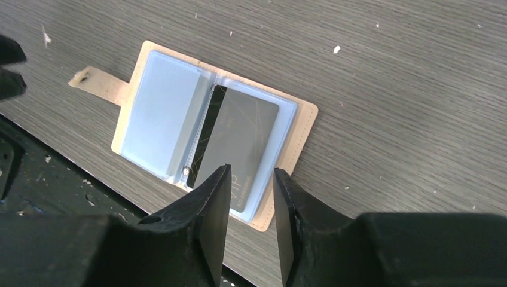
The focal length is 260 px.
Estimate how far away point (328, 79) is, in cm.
18.1
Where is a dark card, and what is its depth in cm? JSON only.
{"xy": [245, 119], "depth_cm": 19.6}
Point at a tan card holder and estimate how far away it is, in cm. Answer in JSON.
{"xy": [92, 80], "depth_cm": 24.0}
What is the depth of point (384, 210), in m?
0.18
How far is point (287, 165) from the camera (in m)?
0.19
